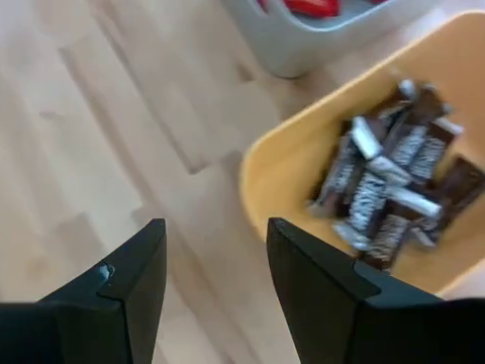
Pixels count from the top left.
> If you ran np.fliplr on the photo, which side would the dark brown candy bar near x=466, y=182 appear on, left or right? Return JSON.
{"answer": "left"}
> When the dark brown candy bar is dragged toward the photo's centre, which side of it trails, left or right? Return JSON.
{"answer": "right"}
